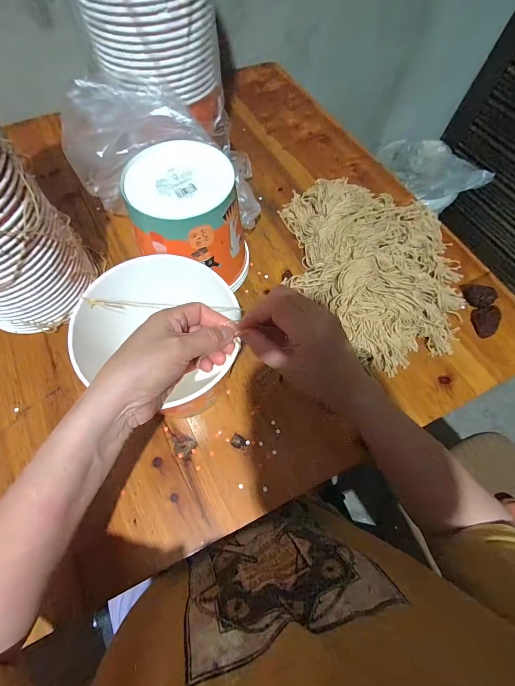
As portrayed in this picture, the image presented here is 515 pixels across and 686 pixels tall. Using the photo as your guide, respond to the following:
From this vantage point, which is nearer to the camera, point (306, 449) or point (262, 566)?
point (262, 566)

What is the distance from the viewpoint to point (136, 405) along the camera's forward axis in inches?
8.24

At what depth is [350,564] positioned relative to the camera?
9.78 inches

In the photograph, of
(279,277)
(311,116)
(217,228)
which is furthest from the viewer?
(311,116)

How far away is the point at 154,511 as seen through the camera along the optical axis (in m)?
0.33

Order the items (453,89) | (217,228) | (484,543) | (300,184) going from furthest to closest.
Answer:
1. (453,89)
2. (300,184)
3. (217,228)
4. (484,543)

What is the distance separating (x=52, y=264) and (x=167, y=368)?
0.27 metres

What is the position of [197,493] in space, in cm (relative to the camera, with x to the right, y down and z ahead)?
(-7.2, 18.0, 34.3)

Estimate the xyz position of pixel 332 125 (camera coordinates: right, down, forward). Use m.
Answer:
(0.153, -0.455, 0.658)

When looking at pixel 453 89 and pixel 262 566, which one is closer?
pixel 262 566

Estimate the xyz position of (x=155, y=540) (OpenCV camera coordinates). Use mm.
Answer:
(-116, 222, 318)

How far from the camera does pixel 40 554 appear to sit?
0.19m

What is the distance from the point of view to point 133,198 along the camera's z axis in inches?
13.25

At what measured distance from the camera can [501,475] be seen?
0.63 metres

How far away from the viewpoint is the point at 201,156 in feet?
1.21

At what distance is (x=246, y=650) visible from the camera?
0.633 ft

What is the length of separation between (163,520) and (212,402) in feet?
0.48

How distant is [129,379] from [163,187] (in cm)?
25.6

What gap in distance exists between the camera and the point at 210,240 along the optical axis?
35.6 cm

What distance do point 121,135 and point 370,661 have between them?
577 mm

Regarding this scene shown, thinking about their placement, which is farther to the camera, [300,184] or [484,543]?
[300,184]

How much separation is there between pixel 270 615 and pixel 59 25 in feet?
3.01

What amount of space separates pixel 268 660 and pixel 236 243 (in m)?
0.40
